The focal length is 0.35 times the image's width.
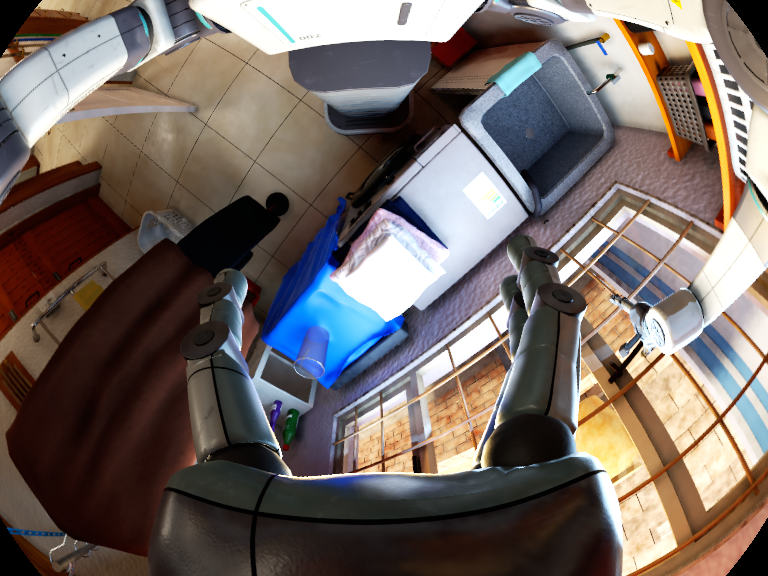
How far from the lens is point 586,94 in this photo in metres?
0.628

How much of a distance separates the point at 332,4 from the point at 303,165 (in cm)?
149.6

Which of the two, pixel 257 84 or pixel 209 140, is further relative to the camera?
pixel 209 140

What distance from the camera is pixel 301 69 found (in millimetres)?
443

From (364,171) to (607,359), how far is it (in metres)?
1.588

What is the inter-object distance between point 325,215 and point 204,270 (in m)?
1.172

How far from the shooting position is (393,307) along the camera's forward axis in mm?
795

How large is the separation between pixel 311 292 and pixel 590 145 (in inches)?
50.89

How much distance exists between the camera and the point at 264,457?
4.6cm

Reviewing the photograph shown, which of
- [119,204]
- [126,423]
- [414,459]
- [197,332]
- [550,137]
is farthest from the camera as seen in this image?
[119,204]

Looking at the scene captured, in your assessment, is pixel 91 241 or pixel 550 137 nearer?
pixel 550 137

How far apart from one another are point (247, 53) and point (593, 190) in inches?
80.17

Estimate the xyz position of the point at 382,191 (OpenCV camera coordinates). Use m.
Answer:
(-0.005, -0.339, 0.906)

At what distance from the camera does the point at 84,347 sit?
29.5 cm

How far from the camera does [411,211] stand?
858mm

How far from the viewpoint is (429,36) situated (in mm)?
316

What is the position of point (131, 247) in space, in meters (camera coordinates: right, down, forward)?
(-1.987, -0.319, 1.444)

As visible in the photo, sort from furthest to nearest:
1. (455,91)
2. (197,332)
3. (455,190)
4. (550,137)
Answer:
(455,91)
(550,137)
(455,190)
(197,332)

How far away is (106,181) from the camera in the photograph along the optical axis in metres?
1.369

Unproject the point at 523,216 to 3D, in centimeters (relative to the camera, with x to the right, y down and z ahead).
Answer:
(53.4, -27.4, 91.4)

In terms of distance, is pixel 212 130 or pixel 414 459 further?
pixel 212 130

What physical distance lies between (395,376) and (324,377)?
0.401 meters

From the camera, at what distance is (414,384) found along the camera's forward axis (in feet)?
3.174
